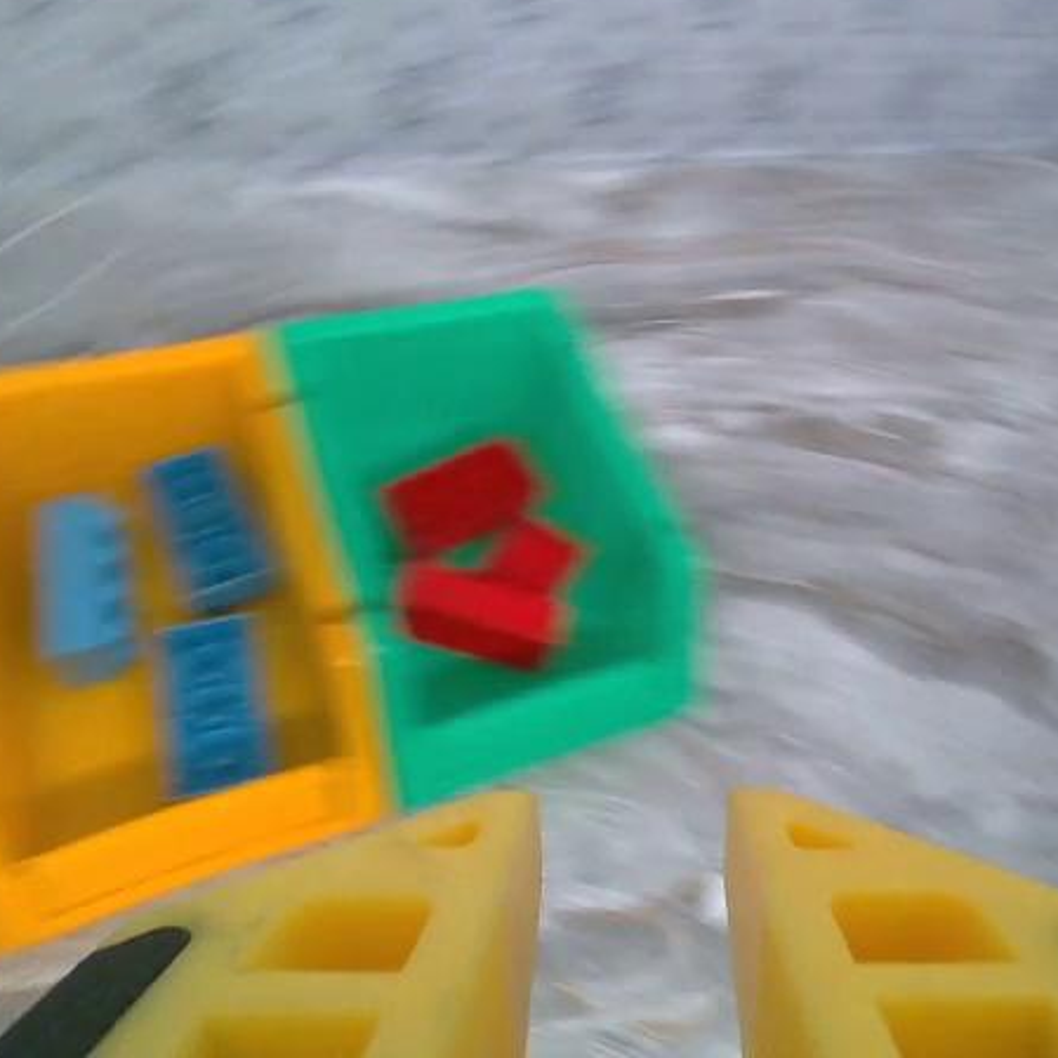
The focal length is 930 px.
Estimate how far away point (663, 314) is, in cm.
51.5
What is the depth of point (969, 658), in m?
0.442
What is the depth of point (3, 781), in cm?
28.4
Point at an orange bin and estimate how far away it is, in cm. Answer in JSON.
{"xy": [135, 842], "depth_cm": 28.1}
